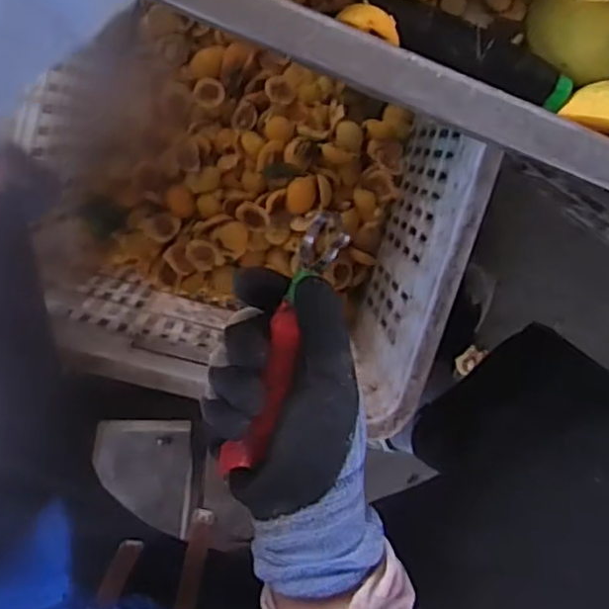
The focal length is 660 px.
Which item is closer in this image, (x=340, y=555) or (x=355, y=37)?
(x=355, y=37)

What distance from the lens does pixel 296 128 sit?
0.678 meters

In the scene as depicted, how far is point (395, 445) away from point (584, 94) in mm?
453

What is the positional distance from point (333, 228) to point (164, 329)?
0.209m

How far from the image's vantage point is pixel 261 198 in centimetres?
68.2

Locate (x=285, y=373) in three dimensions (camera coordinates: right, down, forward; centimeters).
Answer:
(-1.1, 3.3, 34.0)

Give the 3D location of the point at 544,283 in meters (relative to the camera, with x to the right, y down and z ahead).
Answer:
(0.288, -0.031, 0.818)

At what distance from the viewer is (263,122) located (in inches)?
26.73

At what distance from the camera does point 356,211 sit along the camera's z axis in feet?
2.288

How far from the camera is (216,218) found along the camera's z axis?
0.682m

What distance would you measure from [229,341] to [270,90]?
410 mm

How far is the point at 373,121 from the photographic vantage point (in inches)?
27.02

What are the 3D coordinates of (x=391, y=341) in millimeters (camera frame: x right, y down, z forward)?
(72, 28, 574)

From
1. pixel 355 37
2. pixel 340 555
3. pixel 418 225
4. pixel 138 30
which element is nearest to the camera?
pixel 355 37

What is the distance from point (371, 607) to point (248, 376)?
11.9 cm

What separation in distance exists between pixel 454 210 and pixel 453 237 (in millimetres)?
23

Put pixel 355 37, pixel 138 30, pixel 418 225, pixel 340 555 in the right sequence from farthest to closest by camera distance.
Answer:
pixel 138 30, pixel 418 225, pixel 340 555, pixel 355 37

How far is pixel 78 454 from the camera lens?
48.4 cm

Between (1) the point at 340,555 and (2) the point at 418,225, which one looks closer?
(1) the point at 340,555

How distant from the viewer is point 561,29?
0.306 m

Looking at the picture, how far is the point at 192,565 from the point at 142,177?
0.426 metres

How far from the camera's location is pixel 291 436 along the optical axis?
334mm
